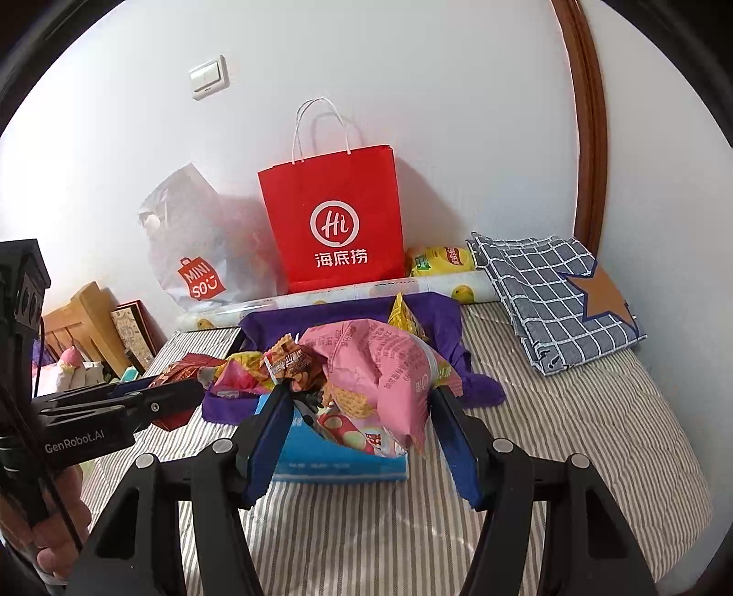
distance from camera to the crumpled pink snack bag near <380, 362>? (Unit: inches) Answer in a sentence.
The estimated depth of the crumpled pink snack bag near <380, 362> from the camera is 4.0 inches.
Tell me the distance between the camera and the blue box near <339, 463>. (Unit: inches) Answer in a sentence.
The blue box near <339, 463> is at a depth of 8.7 inches.
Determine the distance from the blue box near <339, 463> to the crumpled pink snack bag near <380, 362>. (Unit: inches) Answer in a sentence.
The segment joining the blue box near <339, 463> and the crumpled pink snack bag near <380, 362> has a length of 6.5 inches.
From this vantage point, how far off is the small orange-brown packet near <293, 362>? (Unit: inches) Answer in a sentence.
The small orange-brown packet near <293, 362> has a depth from the camera of 4.4 inches.
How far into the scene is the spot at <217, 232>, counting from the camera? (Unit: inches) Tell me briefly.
The scene depth at the spot at <217, 232> is 17.4 inches.
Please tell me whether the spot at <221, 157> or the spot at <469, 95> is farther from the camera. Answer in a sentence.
Depth comparison of the spot at <221, 157> and the spot at <469, 95>: the farther is the spot at <221, 157>.
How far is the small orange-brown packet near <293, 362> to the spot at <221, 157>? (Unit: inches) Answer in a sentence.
The vector from the small orange-brown packet near <293, 362> to the spot at <221, 157> has a length of 22.9 inches.
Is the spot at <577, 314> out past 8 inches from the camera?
yep
